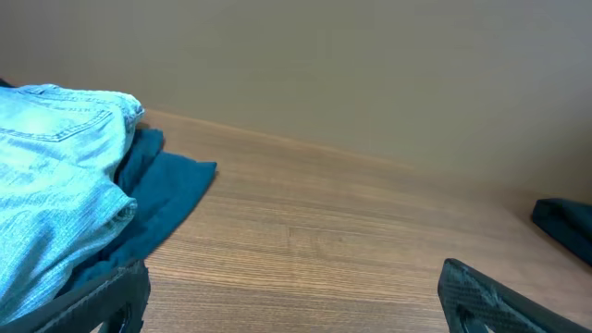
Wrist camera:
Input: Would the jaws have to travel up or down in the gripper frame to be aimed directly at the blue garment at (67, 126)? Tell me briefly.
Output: You'd move down.
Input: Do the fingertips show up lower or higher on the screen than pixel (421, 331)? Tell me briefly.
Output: The fingertips are higher in the picture.
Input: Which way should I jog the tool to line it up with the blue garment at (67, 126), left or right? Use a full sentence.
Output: To bring the tool in line with the blue garment at (67, 126), nudge it left.
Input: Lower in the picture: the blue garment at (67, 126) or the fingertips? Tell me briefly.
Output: In the picture, the fingertips appear lower than the blue garment at (67, 126).
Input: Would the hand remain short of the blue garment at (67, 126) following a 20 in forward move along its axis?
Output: nope
